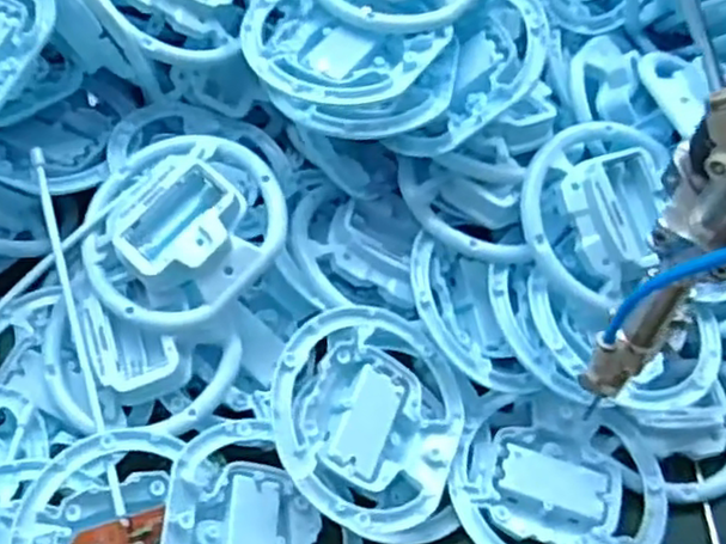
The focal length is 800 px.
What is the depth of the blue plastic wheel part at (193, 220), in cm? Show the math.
Opposite edges: (82, 242), (285, 242)
True span ≈ 10.2 cm
Span in pixels = 285 - 82 = 203 px
Distance from the camera = focal length * true span / span in pixels = 800 * 10.2 / 203 = 40.2 cm
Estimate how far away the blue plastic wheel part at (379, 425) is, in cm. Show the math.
Opposite edges: (369, 305), (371, 541)
True span ≈ 11.4 cm
Span in pixels = sqrt((371 - 369)^2 + (541 - 305)^2) = 236 px
Distance from the camera = focal length * true span / span in pixels = 800 * 11.4 / 236 = 38.6 cm
